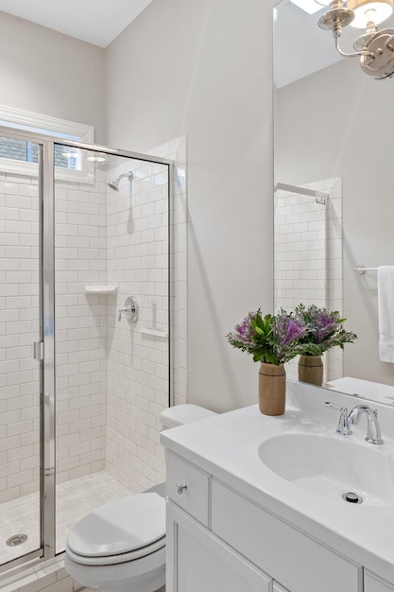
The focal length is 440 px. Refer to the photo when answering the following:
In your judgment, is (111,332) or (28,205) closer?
(28,205)

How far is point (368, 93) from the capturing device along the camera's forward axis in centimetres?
128

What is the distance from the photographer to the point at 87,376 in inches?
94.7

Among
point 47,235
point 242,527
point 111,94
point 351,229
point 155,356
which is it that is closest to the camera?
point 242,527

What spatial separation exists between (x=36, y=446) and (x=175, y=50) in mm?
2089

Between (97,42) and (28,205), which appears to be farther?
(97,42)

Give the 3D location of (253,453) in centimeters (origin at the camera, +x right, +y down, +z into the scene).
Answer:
(15, 41, 116)

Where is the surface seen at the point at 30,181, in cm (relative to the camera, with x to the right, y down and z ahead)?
(-77, -54, 201)

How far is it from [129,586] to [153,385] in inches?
39.1

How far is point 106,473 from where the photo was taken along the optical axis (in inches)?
100.0

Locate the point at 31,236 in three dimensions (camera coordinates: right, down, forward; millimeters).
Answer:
(-779, -283, 2053)

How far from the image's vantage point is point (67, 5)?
2375mm

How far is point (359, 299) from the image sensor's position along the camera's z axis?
53.6 inches

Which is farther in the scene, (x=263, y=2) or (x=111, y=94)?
(x=111, y=94)

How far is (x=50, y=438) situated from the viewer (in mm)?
2075

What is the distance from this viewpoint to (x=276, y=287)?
166 centimetres

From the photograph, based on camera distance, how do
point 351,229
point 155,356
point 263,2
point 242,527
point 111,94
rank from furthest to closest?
1. point 111,94
2. point 155,356
3. point 263,2
4. point 351,229
5. point 242,527

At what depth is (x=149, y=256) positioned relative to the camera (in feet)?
7.76

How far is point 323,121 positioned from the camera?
143cm

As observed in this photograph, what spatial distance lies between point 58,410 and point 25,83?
1882 mm

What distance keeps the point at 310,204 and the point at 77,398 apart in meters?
1.60

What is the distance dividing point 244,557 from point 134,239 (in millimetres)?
1700

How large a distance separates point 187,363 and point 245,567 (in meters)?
1.21
